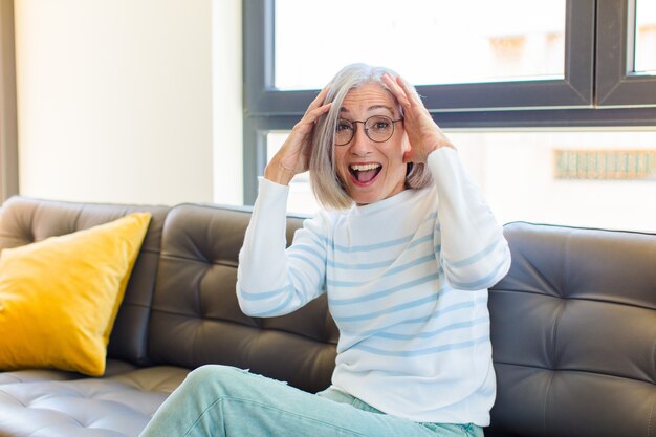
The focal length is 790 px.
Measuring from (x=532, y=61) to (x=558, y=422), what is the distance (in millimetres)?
1064

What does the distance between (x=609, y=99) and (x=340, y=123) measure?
81 cm

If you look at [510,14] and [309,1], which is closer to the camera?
[510,14]

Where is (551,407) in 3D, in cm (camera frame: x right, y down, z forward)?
(48, 40, 170)

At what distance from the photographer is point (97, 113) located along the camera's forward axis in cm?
307

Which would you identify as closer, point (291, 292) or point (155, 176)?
point (291, 292)

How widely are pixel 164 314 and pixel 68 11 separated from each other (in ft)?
4.73

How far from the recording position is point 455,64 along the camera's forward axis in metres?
2.43

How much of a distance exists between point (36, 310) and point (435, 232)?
1249 mm

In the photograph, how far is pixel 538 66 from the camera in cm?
226

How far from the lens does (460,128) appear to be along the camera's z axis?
236 centimetres

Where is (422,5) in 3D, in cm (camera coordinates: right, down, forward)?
(30, -66, 248)

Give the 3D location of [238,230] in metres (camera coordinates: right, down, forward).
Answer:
(-0.26, 0.03, 2.27)

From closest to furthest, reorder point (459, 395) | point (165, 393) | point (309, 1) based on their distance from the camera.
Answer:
point (459, 395), point (165, 393), point (309, 1)

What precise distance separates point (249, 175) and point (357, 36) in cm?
63

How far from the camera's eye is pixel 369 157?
5.55ft

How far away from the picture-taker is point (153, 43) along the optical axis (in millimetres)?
2859

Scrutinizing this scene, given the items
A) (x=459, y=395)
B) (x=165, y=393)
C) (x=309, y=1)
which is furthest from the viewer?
(x=309, y=1)

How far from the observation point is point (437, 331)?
161cm

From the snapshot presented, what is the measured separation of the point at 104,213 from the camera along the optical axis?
257 centimetres

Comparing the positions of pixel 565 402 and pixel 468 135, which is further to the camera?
pixel 468 135

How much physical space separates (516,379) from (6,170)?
2.45 meters

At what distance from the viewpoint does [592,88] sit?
211 cm
